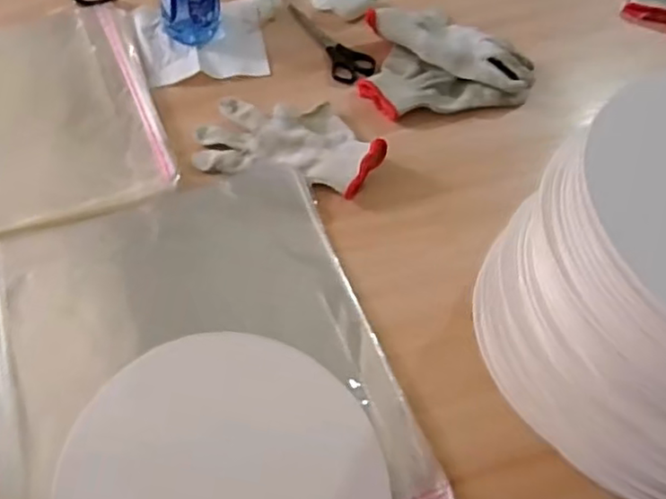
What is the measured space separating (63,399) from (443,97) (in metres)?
0.49

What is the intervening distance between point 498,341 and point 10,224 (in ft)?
1.46

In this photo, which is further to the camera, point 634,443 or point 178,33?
point 178,33

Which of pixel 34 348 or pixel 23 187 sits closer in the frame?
pixel 34 348

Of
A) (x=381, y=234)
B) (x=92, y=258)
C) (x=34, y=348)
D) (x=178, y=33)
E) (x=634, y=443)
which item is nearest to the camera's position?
(x=634, y=443)

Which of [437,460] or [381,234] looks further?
[381,234]

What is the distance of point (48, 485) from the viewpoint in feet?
1.49

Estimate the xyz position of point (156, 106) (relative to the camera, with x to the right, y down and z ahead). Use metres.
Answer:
(-0.193, -0.156, 0.662)

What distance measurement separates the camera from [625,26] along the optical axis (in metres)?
0.81

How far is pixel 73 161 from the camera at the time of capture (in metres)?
0.61

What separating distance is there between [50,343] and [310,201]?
0.27 metres

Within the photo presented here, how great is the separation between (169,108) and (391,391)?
0.37 metres

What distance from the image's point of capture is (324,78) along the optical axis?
71.0cm

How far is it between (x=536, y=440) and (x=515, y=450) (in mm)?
19

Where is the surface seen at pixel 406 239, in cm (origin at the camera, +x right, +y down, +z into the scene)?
(6.5, -1.1, 61.9)

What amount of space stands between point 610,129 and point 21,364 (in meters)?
0.58

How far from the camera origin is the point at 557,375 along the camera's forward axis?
1.550ft

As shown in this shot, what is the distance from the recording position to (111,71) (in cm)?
68.1

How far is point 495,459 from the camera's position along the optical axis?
51.4cm

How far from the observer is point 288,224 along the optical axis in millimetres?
595

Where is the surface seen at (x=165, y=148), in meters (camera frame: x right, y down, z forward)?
(-0.174, -0.104, 0.631)

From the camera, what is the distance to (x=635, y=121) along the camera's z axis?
63.9 cm

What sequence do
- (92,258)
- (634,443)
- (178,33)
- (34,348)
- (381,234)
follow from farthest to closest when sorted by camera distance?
(178,33)
(381,234)
(92,258)
(34,348)
(634,443)
